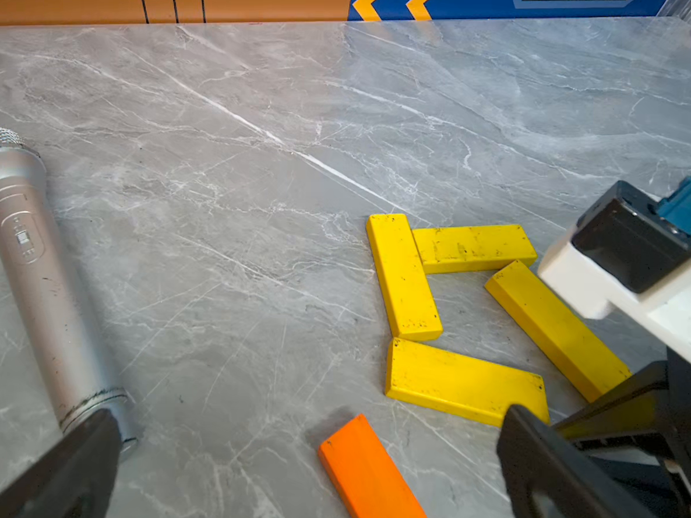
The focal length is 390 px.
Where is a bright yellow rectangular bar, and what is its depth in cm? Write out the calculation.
Location: (458, 249)
Opposite edges: (474, 227), (476, 270)
Span in the image = sqrt((476 - 474)**2 + (270 - 227)**2) = 43 px
Real span ~ 3.2 cm
Distance = focal length * real span / span in the image = 390 * 3.2 / 43 = 29.0 cm
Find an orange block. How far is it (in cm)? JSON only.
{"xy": [380, 501], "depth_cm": 19.1}
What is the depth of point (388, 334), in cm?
25.9
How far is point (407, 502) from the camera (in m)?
0.19
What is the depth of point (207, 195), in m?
0.32
